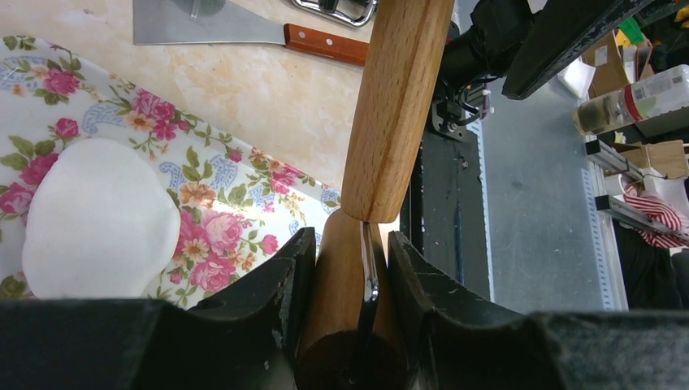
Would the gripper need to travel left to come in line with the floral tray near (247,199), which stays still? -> yes
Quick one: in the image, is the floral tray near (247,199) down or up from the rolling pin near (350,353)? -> up
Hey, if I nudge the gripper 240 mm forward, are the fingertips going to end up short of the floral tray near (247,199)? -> no
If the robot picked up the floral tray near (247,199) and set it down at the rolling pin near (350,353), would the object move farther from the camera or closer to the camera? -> closer
